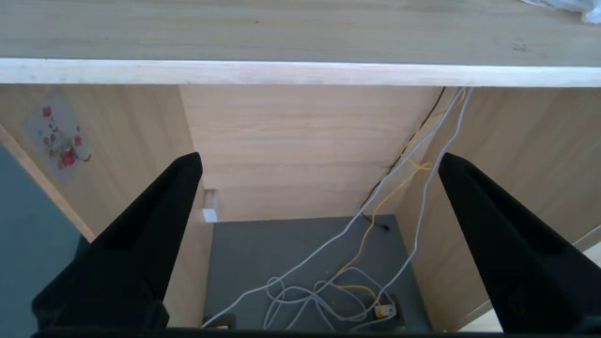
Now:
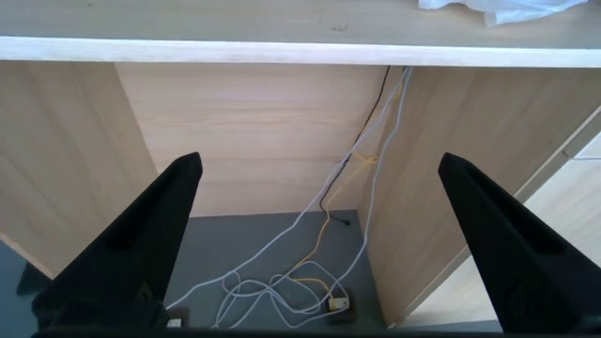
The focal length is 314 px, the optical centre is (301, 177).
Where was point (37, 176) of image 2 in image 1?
[126, 192]
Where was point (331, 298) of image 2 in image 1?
[378, 305]
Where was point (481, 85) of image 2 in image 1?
[576, 95]
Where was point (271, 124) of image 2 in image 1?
[324, 129]
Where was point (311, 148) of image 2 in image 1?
[359, 154]
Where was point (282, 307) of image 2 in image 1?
[328, 314]
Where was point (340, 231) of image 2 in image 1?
[381, 237]
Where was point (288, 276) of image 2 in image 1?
[332, 283]
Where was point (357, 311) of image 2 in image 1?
[404, 318]
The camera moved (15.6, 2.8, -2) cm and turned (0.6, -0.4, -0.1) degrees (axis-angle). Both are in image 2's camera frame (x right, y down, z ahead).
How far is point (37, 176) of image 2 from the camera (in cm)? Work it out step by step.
Same point in image 1: (126, 192)
Lens distortion: small
With the camera's turn undone = (126, 192) rotated by (-0.6, 0.4, 0.1) degrees = (129, 195)
Shift in x = 129 − 37 = 92 px
Pixels from centre = 129 − 301 = -172 px
Depth = (focal length × move right − pixels from centre × move ahead) ÷ shift = (314 × 15.6 − (-172) × (-2)) ÷ 92 = (4898.4 − 344) ÷ 92 = 4554.4 ÷ 92 = 49.5 cm
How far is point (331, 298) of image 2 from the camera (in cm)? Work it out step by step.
Same point in image 1: (378, 305)
Lens distortion: small
With the camera's turn undone = (378, 305) rotated by (-0.6, 0.4, 0.1) degrees = (380, 309)
Shift in x = 380 − 331 = 49 px
Pixels from centre = 380 − 301 = 79 px
Depth = (focal length × move right − pixels from centre × move ahead) ÷ shift = (314 × 15.6 − 79 × (-2)) ÷ 49 = (4898.4 − (-158)) ÷ 49 = 5056.4 ÷ 49 = 103.2 cm
